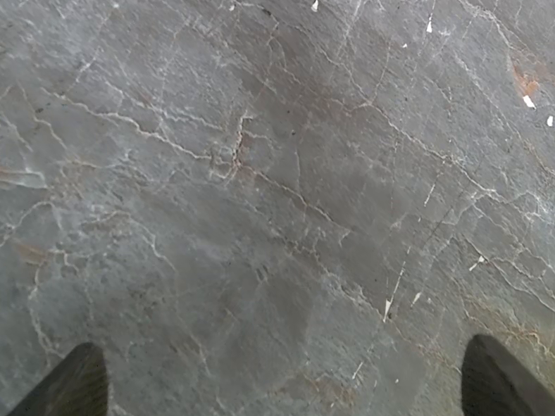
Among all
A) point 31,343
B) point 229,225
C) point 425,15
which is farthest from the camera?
point 425,15

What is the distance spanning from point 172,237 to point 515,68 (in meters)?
0.165

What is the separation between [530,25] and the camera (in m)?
0.211

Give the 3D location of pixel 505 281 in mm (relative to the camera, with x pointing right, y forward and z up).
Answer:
(88, 189, -24)

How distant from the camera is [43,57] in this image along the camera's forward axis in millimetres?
128

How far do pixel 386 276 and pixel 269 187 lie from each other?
5.0cm

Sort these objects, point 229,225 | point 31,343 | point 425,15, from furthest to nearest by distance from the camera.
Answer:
1. point 425,15
2. point 229,225
3. point 31,343

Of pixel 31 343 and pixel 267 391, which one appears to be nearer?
pixel 31 343

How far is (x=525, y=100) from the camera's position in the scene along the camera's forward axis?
204 mm

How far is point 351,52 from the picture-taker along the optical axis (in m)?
0.169

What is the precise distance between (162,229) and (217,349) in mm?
35

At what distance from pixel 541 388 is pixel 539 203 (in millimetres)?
137

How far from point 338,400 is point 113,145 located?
98 mm

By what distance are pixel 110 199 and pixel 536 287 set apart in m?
0.164

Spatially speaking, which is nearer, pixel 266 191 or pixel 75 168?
pixel 75 168

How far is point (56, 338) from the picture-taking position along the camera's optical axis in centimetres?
12.8

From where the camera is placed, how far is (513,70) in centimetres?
20.3

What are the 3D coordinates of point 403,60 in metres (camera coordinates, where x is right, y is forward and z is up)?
(0.050, 0.179, 0.055)

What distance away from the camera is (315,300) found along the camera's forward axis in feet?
0.512

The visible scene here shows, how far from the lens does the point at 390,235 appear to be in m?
0.169

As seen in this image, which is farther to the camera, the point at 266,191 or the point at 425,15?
the point at 425,15

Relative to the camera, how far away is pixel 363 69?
0.560ft

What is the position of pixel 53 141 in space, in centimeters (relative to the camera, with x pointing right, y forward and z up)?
(-6.0, 12.9, 1.8)
